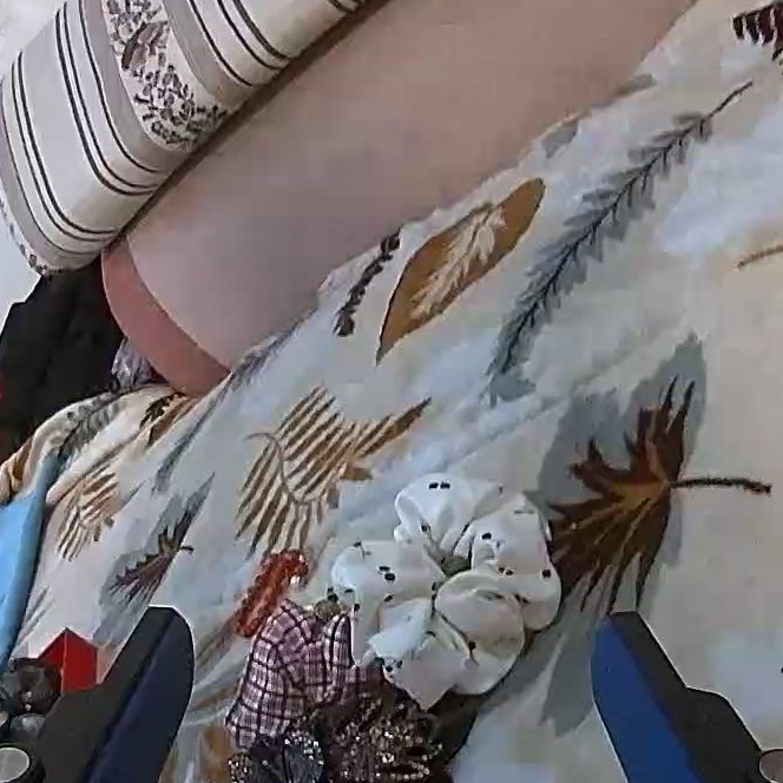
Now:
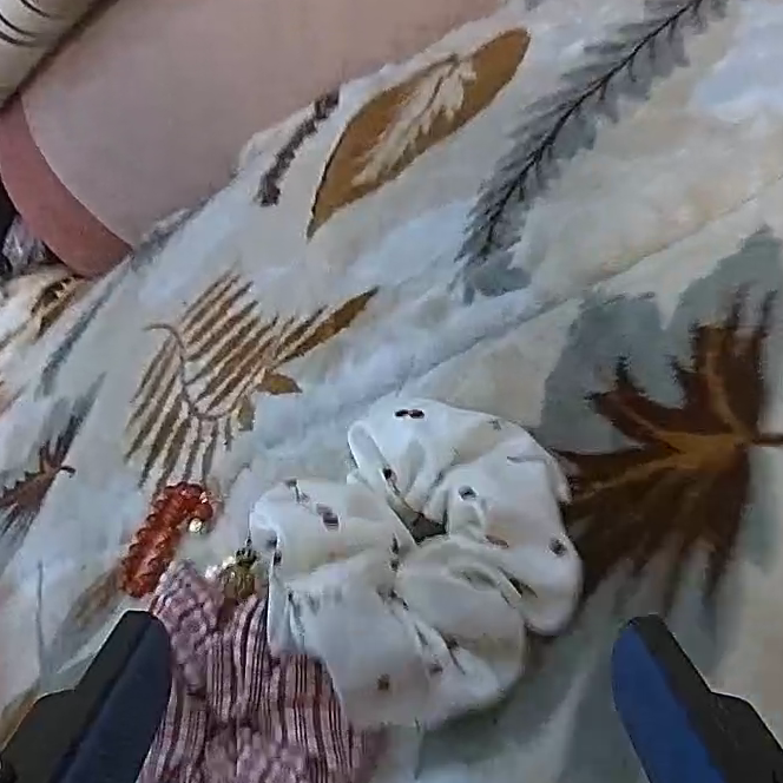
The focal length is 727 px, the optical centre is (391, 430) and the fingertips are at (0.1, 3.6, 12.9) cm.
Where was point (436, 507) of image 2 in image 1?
[463, 548]
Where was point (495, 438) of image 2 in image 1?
[502, 498]
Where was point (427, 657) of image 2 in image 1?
[457, 654]
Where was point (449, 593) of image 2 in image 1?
[473, 609]
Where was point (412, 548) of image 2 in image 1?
[445, 581]
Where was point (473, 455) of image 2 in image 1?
[487, 512]
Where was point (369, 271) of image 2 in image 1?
[423, 387]
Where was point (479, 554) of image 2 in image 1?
[493, 580]
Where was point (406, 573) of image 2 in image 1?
[441, 599]
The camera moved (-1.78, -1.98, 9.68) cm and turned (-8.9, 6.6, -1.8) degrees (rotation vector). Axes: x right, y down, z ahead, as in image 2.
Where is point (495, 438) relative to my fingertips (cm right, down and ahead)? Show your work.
Match in image 1: (502, 498)
Lens distortion: small
With the camera's turn undone = (502, 498) rotated by (8.9, -6.6, 1.8) degrees = (417, 387)
Parallax in x = 417 - 495 = -78 px
Pixels from centre = 417 - 391 = 26 px
Depth = (focal length * move right - pixels from centre * move ahead) / parallax = (727 * (-1.78) - 26 * 9.68) / (-78) = (-1294.06 - 251.68) / (-78) = -1545.74 / (-78) = 19.8 cm
Right of the camera = (x - centre x) * depth / focal length = (495 - 391) * 19.8 / 727 = 2.8 cm
Down from the camera = (y - centre y) * depth / focal length = (438 - 430) * 19.8 / 727 = 0.2 cm
From the fingertips = (right, down, depth) - fingertips = (2.8, 0.2, 19.8) - (0.1, 3.6, 12.9) = (2.7, -3.4, 6.9) cm
Between the fingers? no
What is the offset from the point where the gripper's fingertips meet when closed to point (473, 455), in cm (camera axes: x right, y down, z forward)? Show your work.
Match in image 1: (487, 512)
Lens distortion: small
With the camera's turn undone = (487, 512) rotated by (8.9, -6.6, 1.8) degrees = (401, 400)
Parallax in x = 401 - 473 = -72 px
Pixels from centre = 401 - 391 = 10 px
Depth = (focal length * move right - pixels from centre * move ahead) / parallax = (727 * (-1.78) - 10 * 9.68) / (-72) = (-1294.06 - 96.8) / (-72) = -1390.86 / (-72) = 19.3 cm
Right of the camera = (x - centre x) * depth / focal length = (473 - 391) * 19.3 / 727 = 2.2 cm
Down from the camera = (y - centre y) * depth / focal length = (455 - 430) * 19.3 / 727 = 0.7 cm
From the fingertips = (right, down, depth) - fingertips = (2.2, 0.7, 19.3) - (0.1, 3.6, 12.9) = (2.1, -2.9, 6.4) cm
Between the fingers? no
